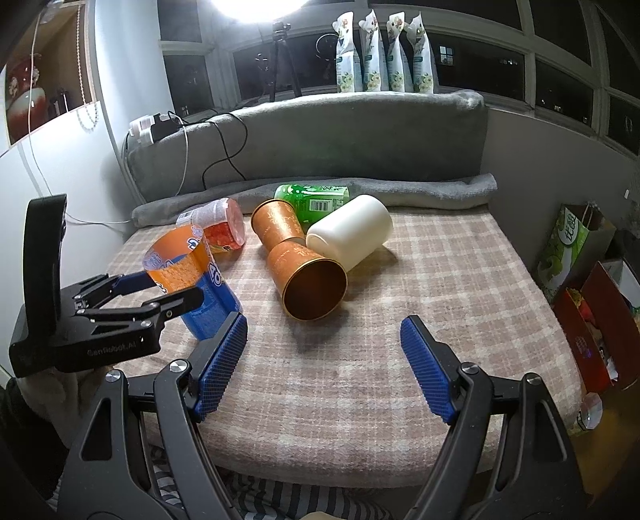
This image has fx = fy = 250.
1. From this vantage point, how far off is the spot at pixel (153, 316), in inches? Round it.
5
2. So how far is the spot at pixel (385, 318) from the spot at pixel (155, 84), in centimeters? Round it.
93
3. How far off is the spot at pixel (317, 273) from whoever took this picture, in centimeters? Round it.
29
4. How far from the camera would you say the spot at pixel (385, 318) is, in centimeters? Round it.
25
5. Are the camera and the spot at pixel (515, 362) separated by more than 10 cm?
yes
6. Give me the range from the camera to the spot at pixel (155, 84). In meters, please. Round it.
0.53
